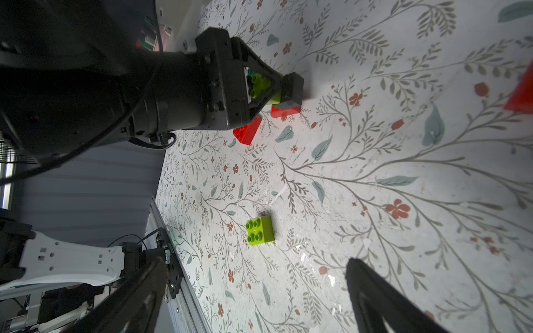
1. In the real world, how wide is the green brick at (258, 226), in inches?
About 1.4 inches.
